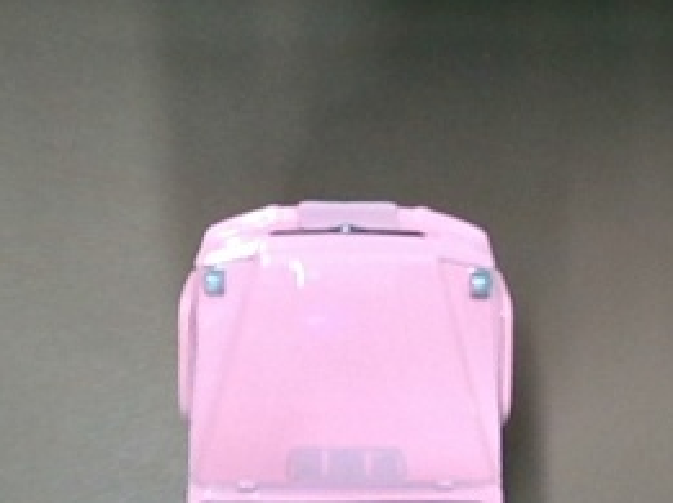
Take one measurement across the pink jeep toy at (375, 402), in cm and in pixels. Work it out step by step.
Physical span ≈ 4.8 cm
Edge pixels: (184, 409), (509, 398)
Span in the image = √((509 - 184)² + (409 - 398)²) = 325 px
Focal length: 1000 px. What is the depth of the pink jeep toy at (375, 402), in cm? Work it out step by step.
Depth = focal length · physical span / span in the image = 1000 · 4.8 / 325 = 14.8 cm
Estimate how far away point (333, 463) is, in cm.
14.4
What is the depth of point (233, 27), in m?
0.216
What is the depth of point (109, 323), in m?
0.221
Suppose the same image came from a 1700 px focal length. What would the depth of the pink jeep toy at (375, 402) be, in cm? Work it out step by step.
Depth = focal length · physical span / span in the image = 1700 · 4.8 / 325 = 25.1 cm
